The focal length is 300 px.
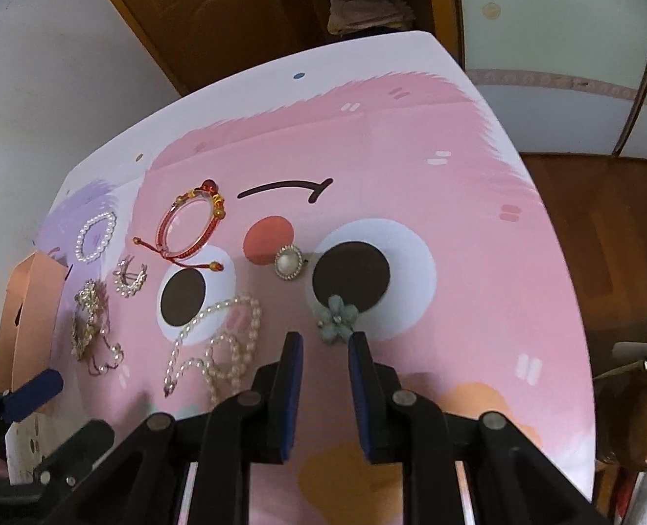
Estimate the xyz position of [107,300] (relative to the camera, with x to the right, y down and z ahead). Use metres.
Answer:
(-0.185, 0.033, 0.207)

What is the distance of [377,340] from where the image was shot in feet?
0.451

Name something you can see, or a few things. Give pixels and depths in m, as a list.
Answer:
- pale blue flower brooch (336,317): 0.148 m
- round pearl brooch (288,261): 0.169 m

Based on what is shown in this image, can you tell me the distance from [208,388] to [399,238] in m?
0.136

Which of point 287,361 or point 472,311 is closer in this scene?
point 287,361

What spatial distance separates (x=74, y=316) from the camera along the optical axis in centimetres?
21.6

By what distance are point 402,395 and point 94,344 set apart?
0.809ft

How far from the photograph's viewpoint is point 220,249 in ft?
0.624

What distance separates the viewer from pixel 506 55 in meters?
0.557

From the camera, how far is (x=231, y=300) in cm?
17.0

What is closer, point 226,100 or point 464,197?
point 464,197

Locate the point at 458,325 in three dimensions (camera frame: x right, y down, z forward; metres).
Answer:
(0.064, 0.030, 0.129)

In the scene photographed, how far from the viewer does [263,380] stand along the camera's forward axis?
0.092 meters

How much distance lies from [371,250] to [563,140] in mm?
1140

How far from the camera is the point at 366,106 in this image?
216 millimetres

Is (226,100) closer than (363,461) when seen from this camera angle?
No

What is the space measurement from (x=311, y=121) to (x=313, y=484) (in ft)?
0.807

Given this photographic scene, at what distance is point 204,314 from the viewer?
0.172m
